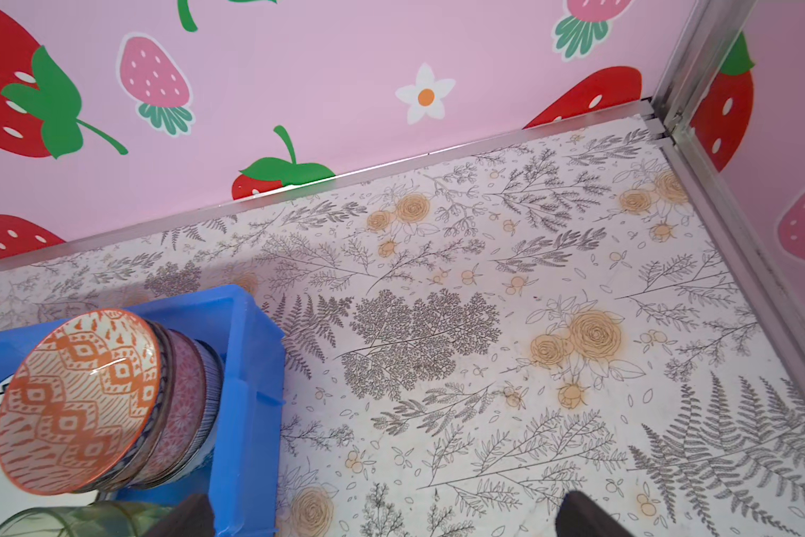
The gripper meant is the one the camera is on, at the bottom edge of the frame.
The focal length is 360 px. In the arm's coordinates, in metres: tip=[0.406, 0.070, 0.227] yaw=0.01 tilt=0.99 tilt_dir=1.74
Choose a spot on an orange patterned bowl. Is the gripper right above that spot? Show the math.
Orange patterned bowl: at (84, 388)
Where the gripper would land: (443, 519)
Gap right in the picture: about -0.268 m
Gap up in the picture: about 0.086 m
Picture right, in the arm's axes = (cos(yaw), sin(yaw)) = (cos(0.01), sin(0.01)) = (1.000, 0.010)
Picture up, in the arm's axes = (-sin(yaw), cos(yaw)) = (-0.010, 1.000)
Move = gap right * picture right + gap up * picture up = -0.268 * (1.000, 0.010) + 0.086 * (-0.010, 1.000) = (-0.269, 0.083) m
Target = tip + move = (0.406, 0.070) + (-0.269, 0.083) = (0.137, 0.153) m
Distance to move = sqrt((-0.269)^2 + 0.083^2) = 0.282 m
Lined up (within 0.02 m)? 0.282 >= 0.02, so no
